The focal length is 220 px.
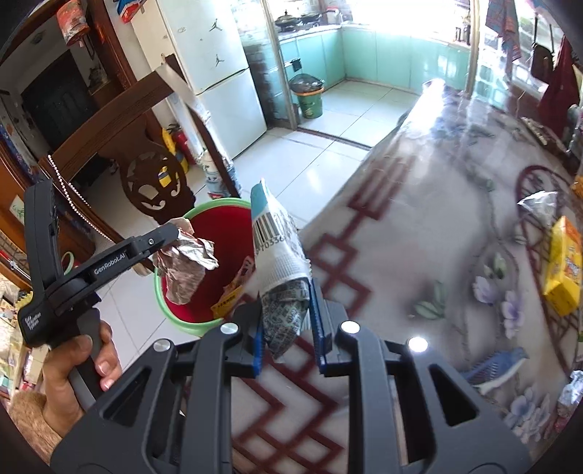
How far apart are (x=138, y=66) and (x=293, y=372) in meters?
2.028

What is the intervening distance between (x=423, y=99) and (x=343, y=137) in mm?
1249

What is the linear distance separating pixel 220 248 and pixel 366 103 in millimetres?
2093

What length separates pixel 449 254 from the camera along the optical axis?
192 millimetres

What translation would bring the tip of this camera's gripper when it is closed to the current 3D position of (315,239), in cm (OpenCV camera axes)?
(2.5, -2.5, 10.6)

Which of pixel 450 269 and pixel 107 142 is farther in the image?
pixel 107 142

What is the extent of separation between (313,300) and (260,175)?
4.771 feet

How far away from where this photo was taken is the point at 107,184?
208.6 centimetres

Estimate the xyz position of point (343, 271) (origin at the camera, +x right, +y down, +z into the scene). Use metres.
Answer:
(0.051, 0.041, 0.208)

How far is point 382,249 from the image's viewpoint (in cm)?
21.2

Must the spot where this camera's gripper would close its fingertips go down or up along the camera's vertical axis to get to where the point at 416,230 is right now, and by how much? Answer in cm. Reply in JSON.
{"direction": "up", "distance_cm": 3.5}

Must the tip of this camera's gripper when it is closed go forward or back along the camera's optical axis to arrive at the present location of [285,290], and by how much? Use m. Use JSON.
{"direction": "back", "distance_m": 0.038}

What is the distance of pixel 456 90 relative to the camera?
1.356 feet

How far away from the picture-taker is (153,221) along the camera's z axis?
56.86 inches

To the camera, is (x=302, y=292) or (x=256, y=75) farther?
(x=256, y=75)

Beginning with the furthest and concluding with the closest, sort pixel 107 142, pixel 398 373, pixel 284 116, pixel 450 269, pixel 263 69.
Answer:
1. pixel 284 116
2. pixel 263 69
3. pixel 107 142
4. pixel 450 269
5. pixel 398 373

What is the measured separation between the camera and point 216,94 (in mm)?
1266

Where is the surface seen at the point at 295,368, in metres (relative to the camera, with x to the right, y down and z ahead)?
(0.004, 0.118, 0.163)

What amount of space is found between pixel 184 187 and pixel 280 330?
22.16 inches

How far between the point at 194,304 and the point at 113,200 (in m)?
2.200

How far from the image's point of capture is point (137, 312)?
41.09 inches

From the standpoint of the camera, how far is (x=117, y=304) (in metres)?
1.095

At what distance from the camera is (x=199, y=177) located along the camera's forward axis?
62.81 inches

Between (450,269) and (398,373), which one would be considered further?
(450,269)

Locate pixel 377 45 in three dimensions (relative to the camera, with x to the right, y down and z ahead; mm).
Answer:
(964, -2027, 1718)

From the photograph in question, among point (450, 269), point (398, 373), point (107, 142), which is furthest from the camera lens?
point (107, 142)

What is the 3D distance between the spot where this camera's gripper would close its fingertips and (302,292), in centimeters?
3.7
